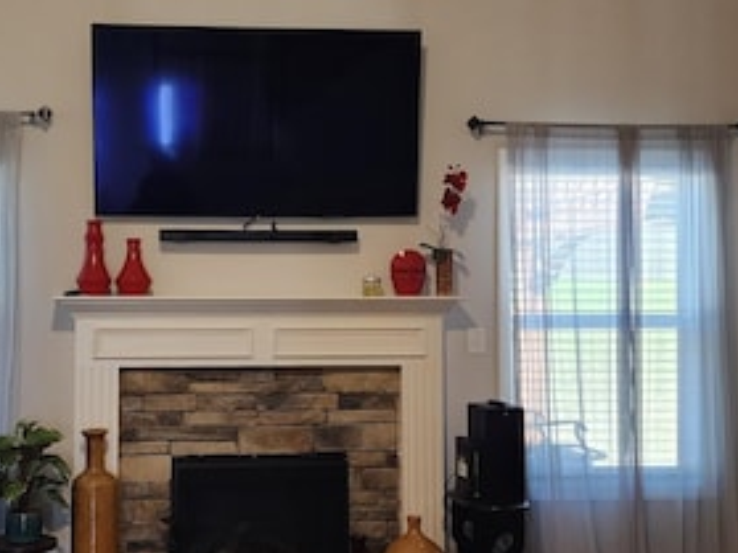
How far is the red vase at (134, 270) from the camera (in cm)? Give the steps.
Endpoints: (133, 236), (133, 296)
Real size ≈ 25.0 cm
Size in the image = 296 − 236 = 60 px
Focal length ≈ 1000 px
Distance = focal length × real size ÷ size in the image = 1000 × 25.0 ÷ 60 = 416.7 cm
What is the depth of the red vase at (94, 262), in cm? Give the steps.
Endpoints: (94, 218), (94, 296)
Real size ≈ 32.5 cm
Size in the image = 296 − 218 = 78 px
Distance = focal length × real size ÷ size in the image = 1000 × 32.5 ÷ 78 = 416.7 cm
